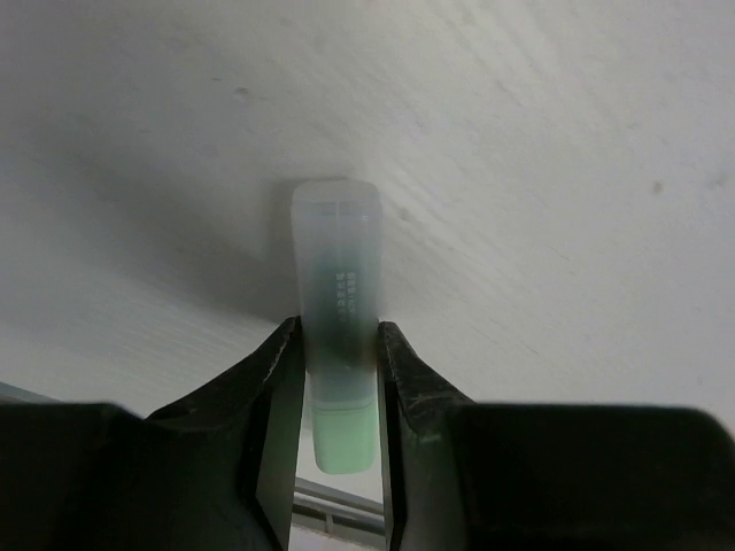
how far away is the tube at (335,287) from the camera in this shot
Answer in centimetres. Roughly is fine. 13 cm
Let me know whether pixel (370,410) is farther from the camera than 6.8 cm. Yes
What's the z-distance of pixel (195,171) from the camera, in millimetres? 118 mm
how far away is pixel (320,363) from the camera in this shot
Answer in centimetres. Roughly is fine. 14 cm
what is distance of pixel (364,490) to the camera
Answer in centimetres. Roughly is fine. 23 cm
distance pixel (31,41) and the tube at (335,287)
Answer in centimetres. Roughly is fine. 9 cm
